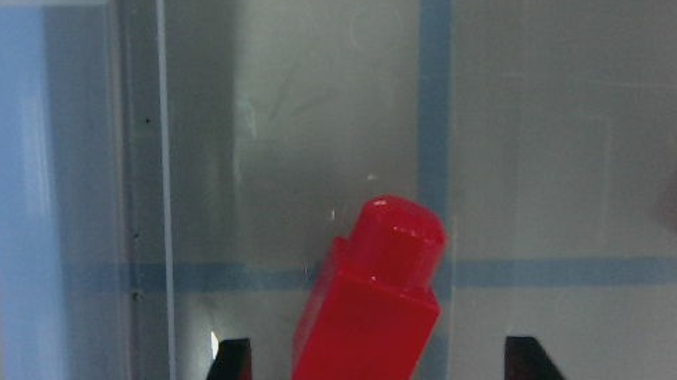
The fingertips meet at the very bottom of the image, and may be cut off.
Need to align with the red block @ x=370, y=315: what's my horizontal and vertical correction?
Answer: You'd go 1 millimeter to the left and 8 millimeters up.
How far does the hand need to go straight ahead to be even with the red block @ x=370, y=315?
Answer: Something like 14 millimeters.
